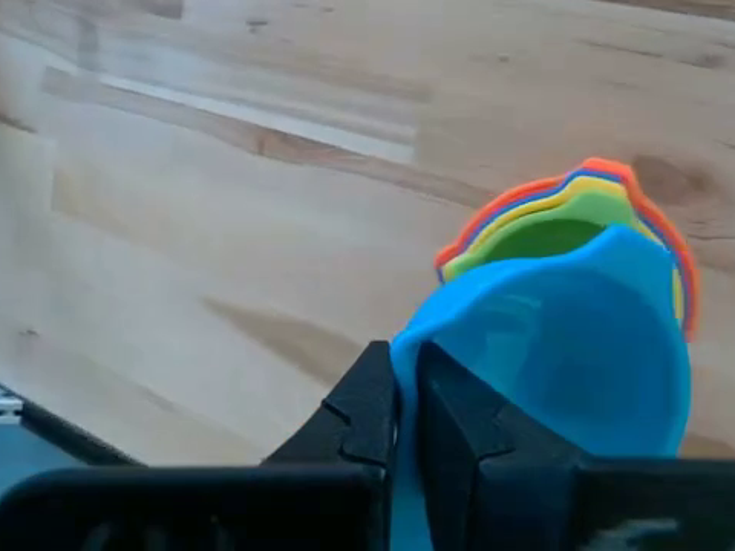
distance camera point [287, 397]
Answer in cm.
28.0
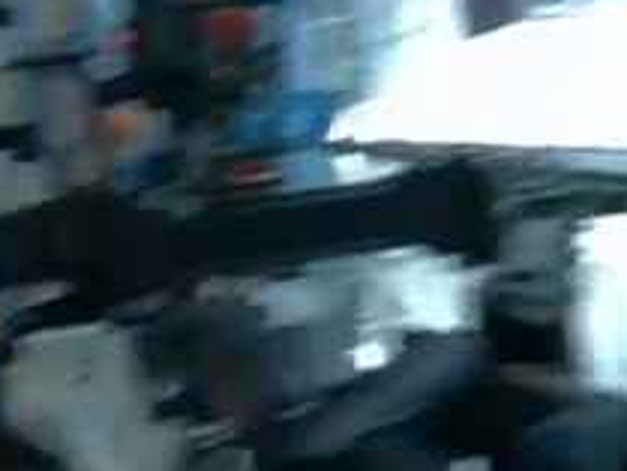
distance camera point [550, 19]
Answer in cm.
397.8
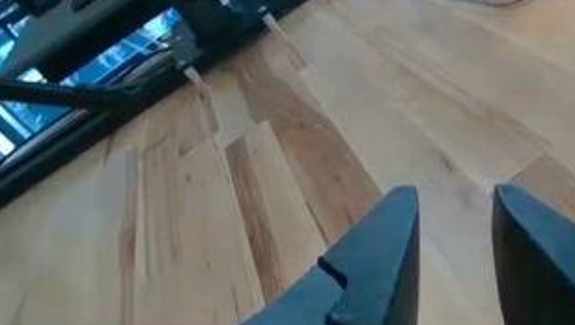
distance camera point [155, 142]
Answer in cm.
64.4
